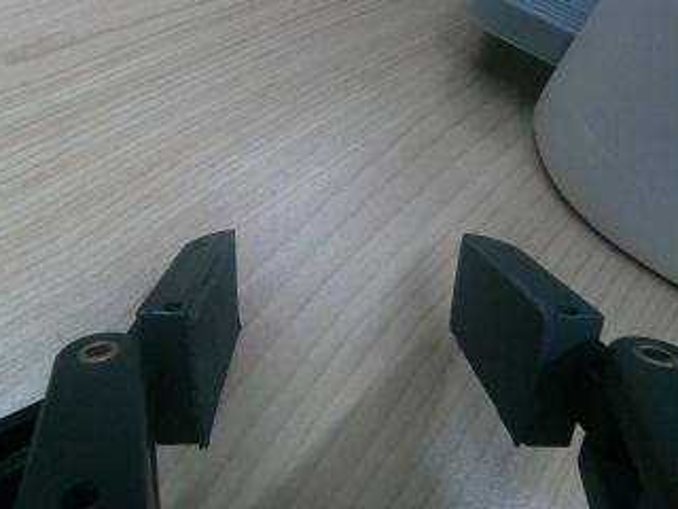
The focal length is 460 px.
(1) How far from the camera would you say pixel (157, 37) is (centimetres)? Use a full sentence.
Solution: The distance from the camera to pixel (157, 37) is 15.0 cm.
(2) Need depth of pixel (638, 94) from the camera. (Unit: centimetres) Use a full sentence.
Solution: The z-distance from the camera to pixel (638, 94) is 11.2 cm.
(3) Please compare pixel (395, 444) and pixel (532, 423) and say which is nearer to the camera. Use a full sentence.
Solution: Of pixel (395, 444) and pixel (532, 423), the one in front from the camera's view is pixel (532, 423).
